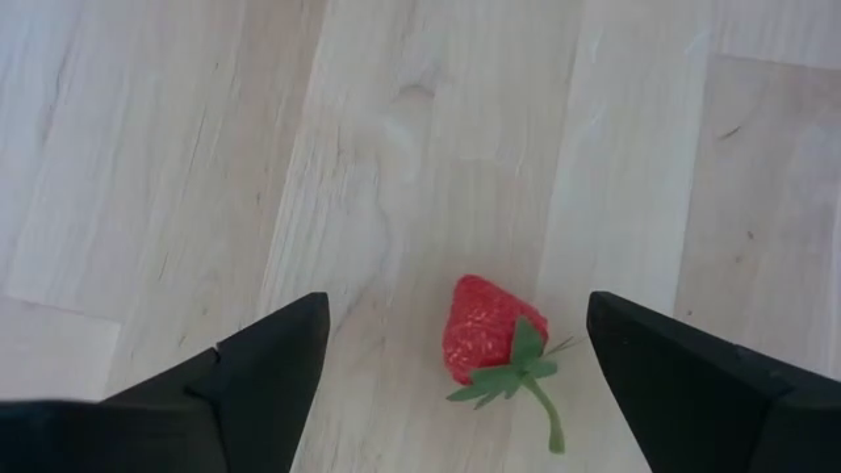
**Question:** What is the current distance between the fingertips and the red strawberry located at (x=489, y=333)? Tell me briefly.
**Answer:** 2.1 centimeters away.

